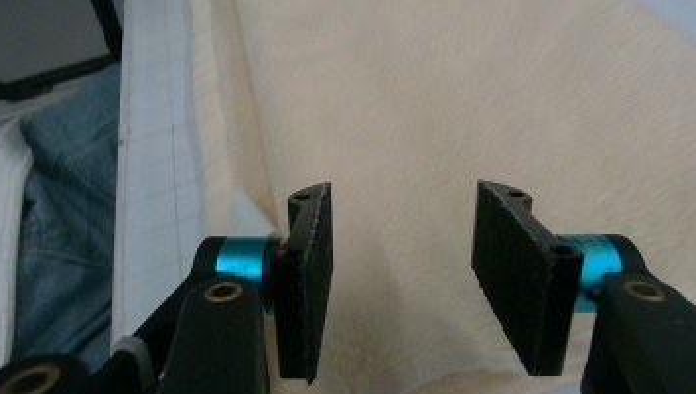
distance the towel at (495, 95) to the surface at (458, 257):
0.086 m
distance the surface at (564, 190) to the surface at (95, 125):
0.346 m
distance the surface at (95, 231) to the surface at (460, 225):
0.253 m
